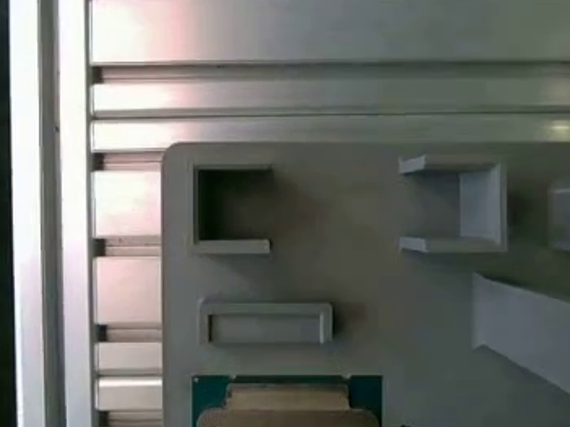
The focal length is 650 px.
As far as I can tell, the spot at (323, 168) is twenty-nine centimetres from the camera.
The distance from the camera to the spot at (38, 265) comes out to twenty-nine centimetres.
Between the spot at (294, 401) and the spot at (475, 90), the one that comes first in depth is the spot at (294, 401).
